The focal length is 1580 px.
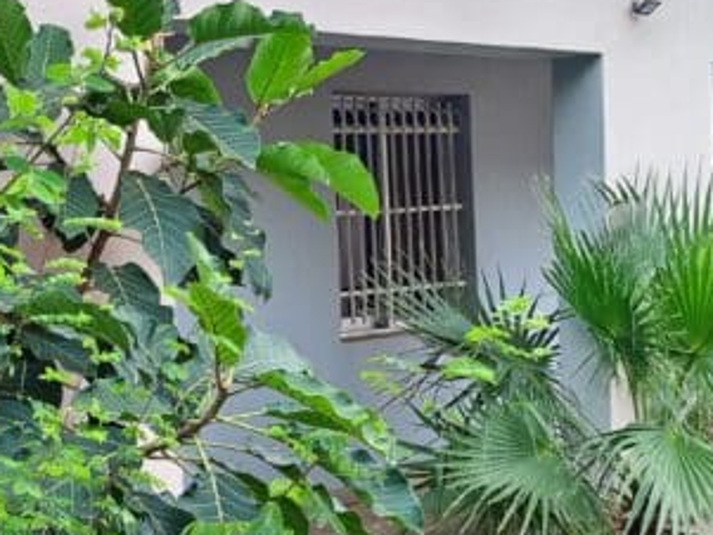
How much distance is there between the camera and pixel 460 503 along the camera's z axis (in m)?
5.97

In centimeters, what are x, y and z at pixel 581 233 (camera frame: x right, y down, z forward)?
(89, -14, 647)

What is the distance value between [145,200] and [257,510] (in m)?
0.83

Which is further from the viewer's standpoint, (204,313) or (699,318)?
(699,318)

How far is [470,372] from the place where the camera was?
10.5 feet

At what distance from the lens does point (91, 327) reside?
130 inches

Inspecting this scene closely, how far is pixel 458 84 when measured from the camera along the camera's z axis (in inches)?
371

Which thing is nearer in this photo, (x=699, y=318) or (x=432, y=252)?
(x=699, y=318)

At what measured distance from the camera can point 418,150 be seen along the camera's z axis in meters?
9.33

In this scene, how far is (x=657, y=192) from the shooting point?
7.20 m

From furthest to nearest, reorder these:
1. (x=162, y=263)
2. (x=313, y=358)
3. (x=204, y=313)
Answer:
(x=313, y=358) > (x=162, y=263) > (x=204, y=313)

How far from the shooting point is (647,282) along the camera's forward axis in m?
6.09

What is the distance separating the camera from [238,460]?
310 inches

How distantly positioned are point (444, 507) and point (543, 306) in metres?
1.82

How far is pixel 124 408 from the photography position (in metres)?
3.41

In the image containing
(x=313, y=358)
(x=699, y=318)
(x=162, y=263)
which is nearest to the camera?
(x=162, y=263)

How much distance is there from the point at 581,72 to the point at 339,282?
7.77 feet

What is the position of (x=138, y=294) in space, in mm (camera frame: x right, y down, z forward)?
(-538, 67, 3864)

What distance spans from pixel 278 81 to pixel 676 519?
270 cm

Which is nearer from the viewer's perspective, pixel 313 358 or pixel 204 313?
pixel 204 313

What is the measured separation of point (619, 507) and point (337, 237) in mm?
2612

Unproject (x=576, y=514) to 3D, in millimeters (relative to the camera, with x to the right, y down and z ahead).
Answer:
(815, 926, 6002)

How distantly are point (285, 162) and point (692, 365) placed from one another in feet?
9.62
